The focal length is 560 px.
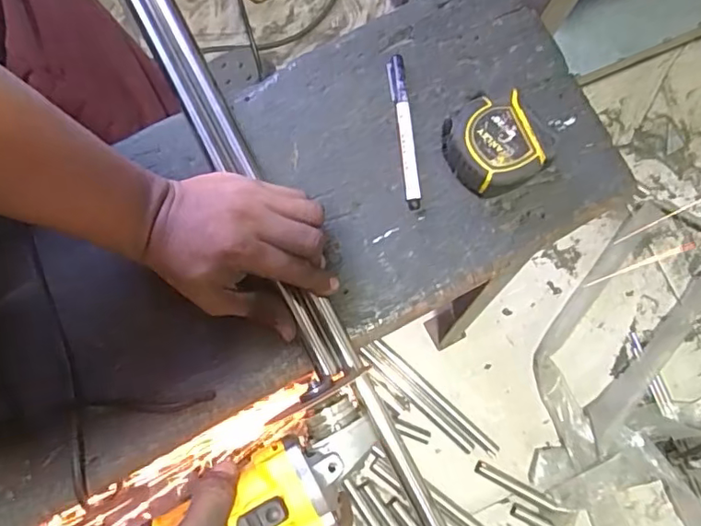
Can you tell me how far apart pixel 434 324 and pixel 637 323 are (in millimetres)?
314

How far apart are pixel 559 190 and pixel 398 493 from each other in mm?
533

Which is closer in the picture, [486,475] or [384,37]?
[384,37]

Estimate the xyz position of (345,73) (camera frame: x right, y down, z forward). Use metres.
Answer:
(-0.004, -0.165, 0.490)

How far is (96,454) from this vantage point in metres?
0.44

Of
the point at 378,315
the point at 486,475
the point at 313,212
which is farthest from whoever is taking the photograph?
the point at 486,475

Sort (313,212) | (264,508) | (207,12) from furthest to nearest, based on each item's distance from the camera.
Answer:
(207,12) → (313,212) → (264,508)

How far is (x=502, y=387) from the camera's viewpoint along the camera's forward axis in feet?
2.75

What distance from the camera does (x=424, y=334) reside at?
2.789 ft

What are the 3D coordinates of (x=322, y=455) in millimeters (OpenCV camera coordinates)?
(-19, 132, 381)

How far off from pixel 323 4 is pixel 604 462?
0.83 meters

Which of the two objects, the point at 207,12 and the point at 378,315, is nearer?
the point at 378,315

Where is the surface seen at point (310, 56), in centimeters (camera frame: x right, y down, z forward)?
(-3.5, -18.1, 49.5)

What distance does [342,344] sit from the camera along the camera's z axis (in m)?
0.44

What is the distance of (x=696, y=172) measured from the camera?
87.9 centimetres

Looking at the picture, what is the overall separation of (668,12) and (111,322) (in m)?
0.80

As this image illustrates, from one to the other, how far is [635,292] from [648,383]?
138 mm

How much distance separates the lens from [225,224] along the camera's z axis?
0.39 meters

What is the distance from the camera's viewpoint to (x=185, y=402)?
1.454 ft

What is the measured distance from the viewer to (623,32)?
757 millimetres

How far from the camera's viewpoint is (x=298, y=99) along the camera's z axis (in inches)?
19.08

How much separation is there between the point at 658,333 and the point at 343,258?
24.00 inches

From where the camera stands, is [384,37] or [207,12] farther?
[207,12]
